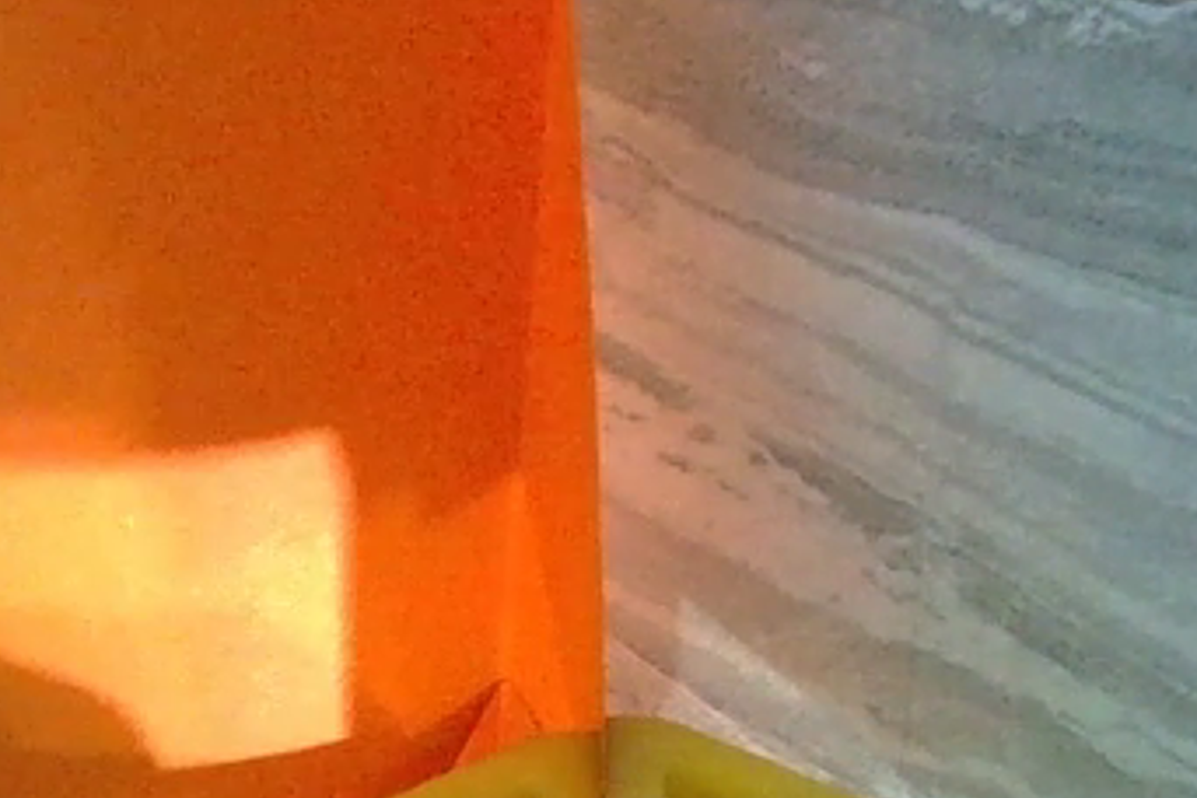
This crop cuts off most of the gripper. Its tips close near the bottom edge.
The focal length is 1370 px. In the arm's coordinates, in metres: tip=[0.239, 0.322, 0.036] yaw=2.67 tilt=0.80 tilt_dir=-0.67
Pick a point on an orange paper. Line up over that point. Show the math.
Orange paper: at (26, 138)
Going straight down, the gripper lands at: (775, 678)
Gap right in the picture ≈ -0.029 m
Gap up in the picture ≈ 0.046 m
Picture right, in the arm's axes = (cos(yaw), sin(yaw)) = (cos(2.67), sin(2.67)) = (-0.891, 0.454)
Picture up, in the arm's axes = (-sin(yaw), cos(yaw)) = (-0.454, -0.891)
Move = gap right * picture right + gap up * picture up = -0.029 * (-0.891, 0.454) + 0.046 * (-0.454, -0.891) = (0.005, -0.054) m
New position = tip + move = (0.239, 0.322) + (0.005, -0.054) = (0.244, 0.268) m
Length of the move = sqrt(0.005^2 + (-0.054)^2) = 0.054 m
Already lined up (within 0.02 m)? 0.054 >= 0.02, so no
